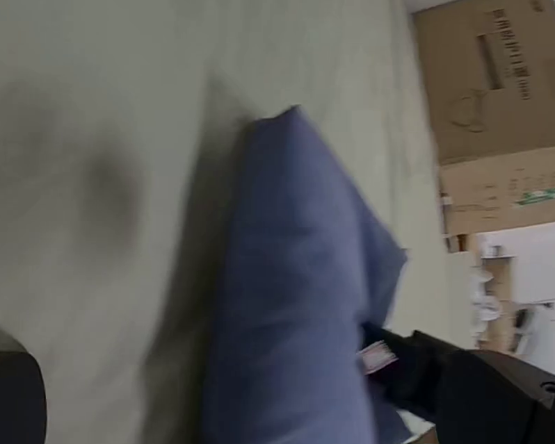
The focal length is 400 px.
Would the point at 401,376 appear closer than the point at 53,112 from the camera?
No

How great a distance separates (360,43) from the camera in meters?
0.41

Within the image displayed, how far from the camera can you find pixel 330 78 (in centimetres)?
29.8

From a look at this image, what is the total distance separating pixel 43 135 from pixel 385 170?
1.248 feet

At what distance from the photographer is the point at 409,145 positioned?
0.59 meters

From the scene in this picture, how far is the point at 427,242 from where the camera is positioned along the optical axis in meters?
0.66

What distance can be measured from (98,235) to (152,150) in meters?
0.04

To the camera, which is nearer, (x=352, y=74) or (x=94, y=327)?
(x=94, y=327)

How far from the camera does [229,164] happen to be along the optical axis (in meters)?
0.17

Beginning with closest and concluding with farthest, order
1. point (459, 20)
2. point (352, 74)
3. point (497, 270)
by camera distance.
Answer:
point (352, 74) → point (459, 20) → point (497, 270)

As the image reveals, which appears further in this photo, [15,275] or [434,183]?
[434,183]

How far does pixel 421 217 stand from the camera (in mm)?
622

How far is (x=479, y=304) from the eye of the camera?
0.98 metres

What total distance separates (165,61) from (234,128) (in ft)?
0.16

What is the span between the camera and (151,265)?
0.13 metres

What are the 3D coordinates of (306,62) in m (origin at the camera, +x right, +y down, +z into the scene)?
(0.021, -0.109, 0.258)

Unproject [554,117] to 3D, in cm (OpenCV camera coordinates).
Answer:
(69.8, -23.8, 81.4)

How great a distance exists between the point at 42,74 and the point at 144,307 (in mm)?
79

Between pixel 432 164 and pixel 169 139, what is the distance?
84.2 centimetres

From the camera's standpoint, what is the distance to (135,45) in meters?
0.12

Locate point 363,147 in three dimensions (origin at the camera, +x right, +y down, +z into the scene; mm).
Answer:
(79, -67, 353)

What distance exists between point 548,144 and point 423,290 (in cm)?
56.1

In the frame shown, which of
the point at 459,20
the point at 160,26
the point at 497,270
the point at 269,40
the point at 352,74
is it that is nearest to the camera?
the point at 160,26
